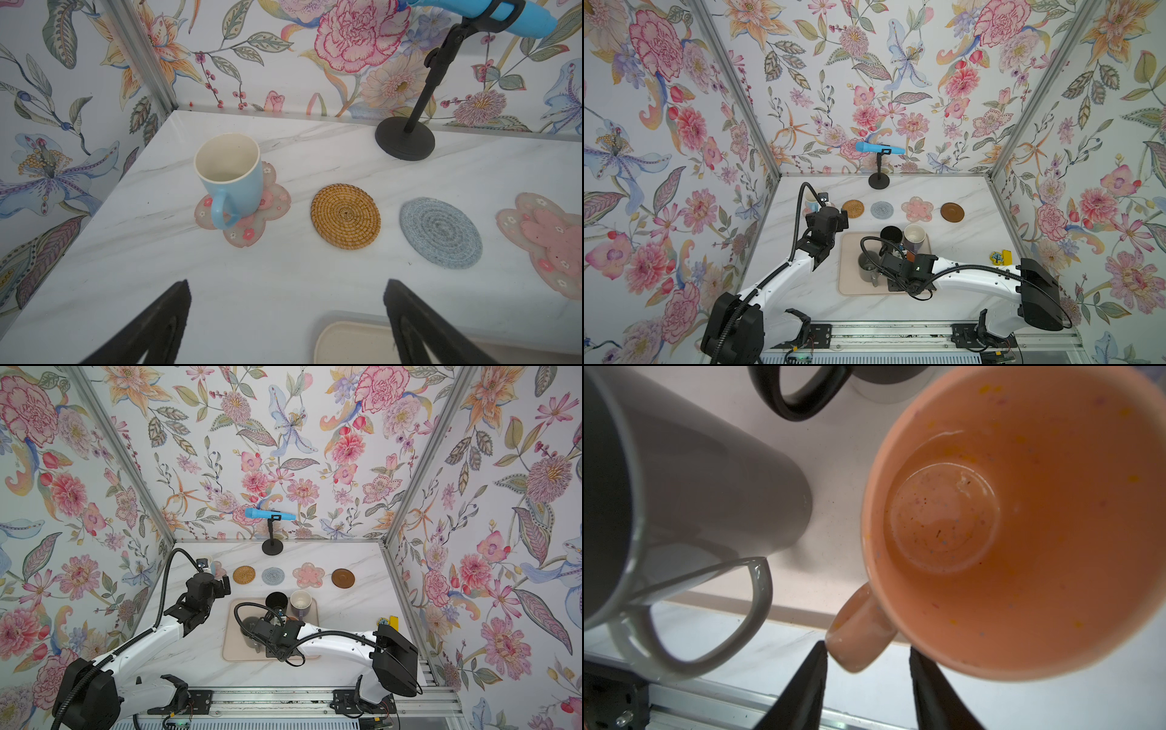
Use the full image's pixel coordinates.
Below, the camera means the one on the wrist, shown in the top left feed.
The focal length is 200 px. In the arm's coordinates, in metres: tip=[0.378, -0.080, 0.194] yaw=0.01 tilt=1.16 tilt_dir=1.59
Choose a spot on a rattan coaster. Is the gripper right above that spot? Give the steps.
Rattan coaster: at (345, 216)
Going straight down, the gripper lands at: (286, 333)
Gap right in the image ≈ 0.093 m
Gap up in the image ≈ 0.138 m
Image right, in the arm's axes = (cos(yaw), sin(yaw)) = (cos(0.01), sin(0.01)) = (1.000, 0.010)
Image up, in the arm's axes = (-sin(yaw), cos(yaw)) = (-0.010, 1.000)
Move = gap right × image right + gap up × image up = 0.093 × (1.000, 0.010) + 0.138 × (-0.010, 1.000) = (0.092, 0.139) m
Goal = tip + move = (0.378, -0.080) + (0.092, 0.139) = (0.470, 0.059) m
Distance to move = √(0.092² + 0.139²) = 0.167 m
Lined up (within 0.02 m)? 0.167 ≥ 0.02, so no
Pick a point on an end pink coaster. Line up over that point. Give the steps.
End pink coaster: at (273, 202)
Going straight down, the gripper lands at: (286, 333)
Gap right in the image ≈ -0.021 m
Gap up in the image ≈ 0.168 m
Image right, in the arm's axes = (cos(yaw), sin(yaw)) = (cos(0.01), sin(0.01)) = (1.000, 0.010)
Image up, in the arm's axes = (-sin(yaw), cos(yaw)) = (-0.010, 1.000)
Move = gap right × image right + gap up × image up = -0.021 × (1.000, 0.010) + 0.168 × (-0.010, 1.000) = (-0.023, 0.168) m
Goal = tip + move = (0.378, -0.080) + (-0.023, 0.168) = (0.355, 0.088) m
Distance to move = √((-0.023)² + 0.168²) = 0.170 m
Lined up before the move (within 0.02 m)? 0.170 ≥ 0.02, so no
